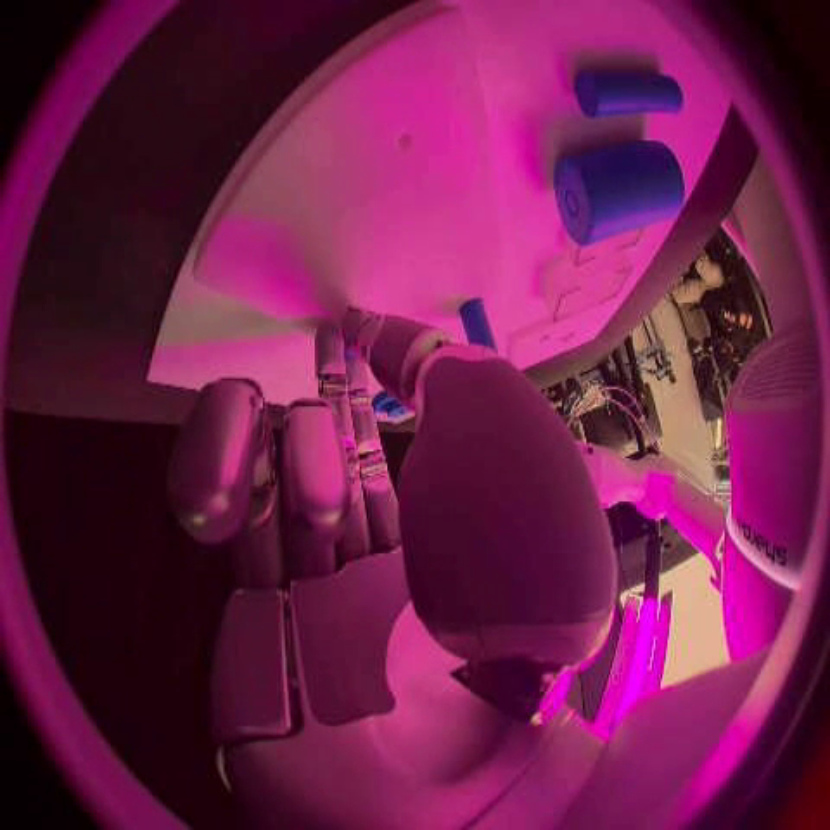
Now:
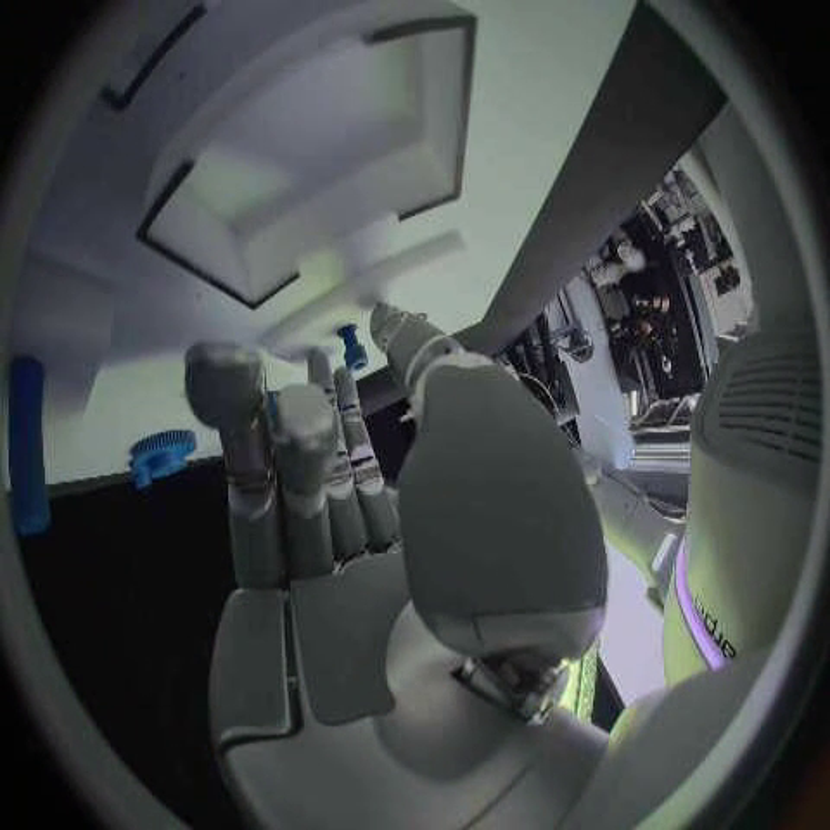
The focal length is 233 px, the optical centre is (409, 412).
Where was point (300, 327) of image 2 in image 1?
[530, 332]
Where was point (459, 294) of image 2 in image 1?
[590, 322]
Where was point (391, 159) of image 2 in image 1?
[605, 287]
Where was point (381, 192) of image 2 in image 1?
[598, 294]
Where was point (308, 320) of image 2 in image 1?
[536, 329]
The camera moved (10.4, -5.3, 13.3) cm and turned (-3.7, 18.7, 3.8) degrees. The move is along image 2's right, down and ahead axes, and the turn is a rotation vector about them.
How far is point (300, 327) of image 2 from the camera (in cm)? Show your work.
Same point in image 1: (530, 332)
Lens distortion: too large to triangulate
Depth ≈ 11.3 cm
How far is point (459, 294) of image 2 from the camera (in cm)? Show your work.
Same point in image 1: (590, 322)
Lens distortion: too large to triangulate
Depth ≈ 16.8 cm
